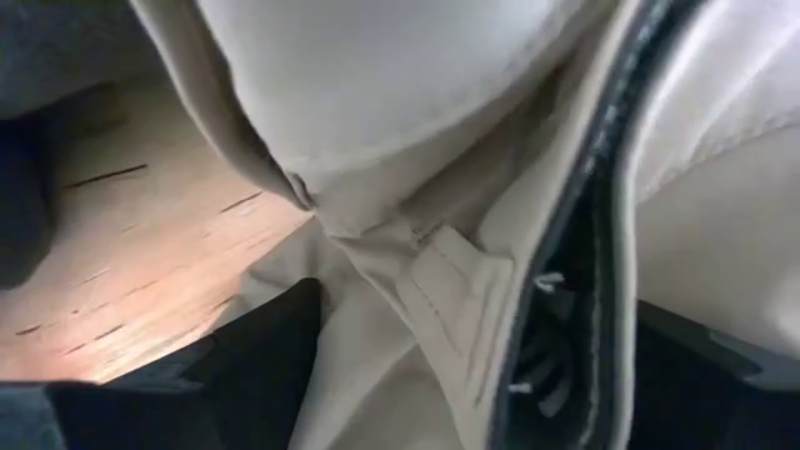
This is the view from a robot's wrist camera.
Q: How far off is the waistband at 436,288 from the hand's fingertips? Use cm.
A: about 2.5 cm
